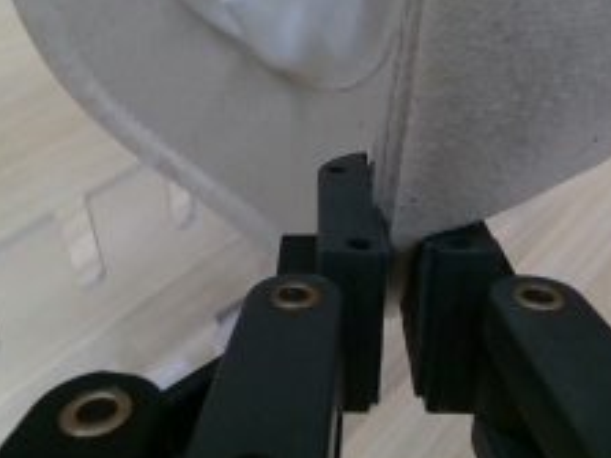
What distance separates the surface at x=179, y=111 from the camera?
1) 29.0 inches
2) 6.9 inches
3) 3.4 inches
4) 14.1 inches
2
What is the depth value of the surface at x=480, y=231?
1) 3.5 inches
2) 6.5 inches
3) 1.9 inches
4) 12.0 inches
1
How far away from the viewer does the surface at x=571, y=23 sit?
1) 2.8 inches
2) 1.3 inches
1
Find the distance between the surface at x=571, y=23 and the surface at x=431, y=141.
1) 5.3 inches
2) 2.9 inches
3) 0.9 inches
4) 1.6 inches
3
Distance from the surface at x=456, y=146 to the surface at x=480, y=231?
0.6 inches.
I want to know how far the surface at x=431, y=141 is from the camera.
1) 3.3 inches
2) 9.8 inches
3) 5.7 inches
1
